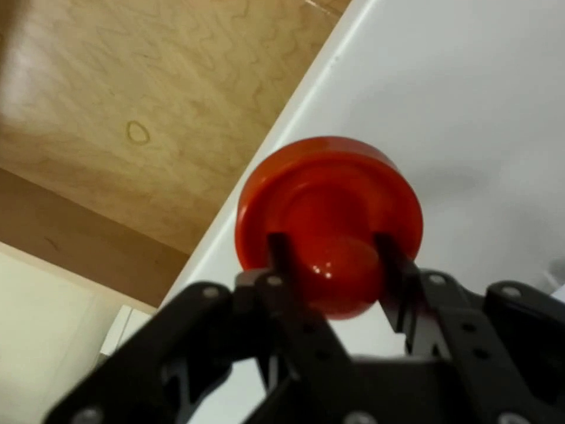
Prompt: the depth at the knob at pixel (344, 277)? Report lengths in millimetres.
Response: 149

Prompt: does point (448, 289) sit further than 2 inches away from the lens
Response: Yes

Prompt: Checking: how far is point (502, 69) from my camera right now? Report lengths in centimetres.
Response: 20.4

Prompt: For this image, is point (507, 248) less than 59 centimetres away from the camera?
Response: Yes

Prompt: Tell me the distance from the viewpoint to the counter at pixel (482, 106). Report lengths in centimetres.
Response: 21.3

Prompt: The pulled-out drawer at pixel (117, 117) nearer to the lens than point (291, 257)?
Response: No

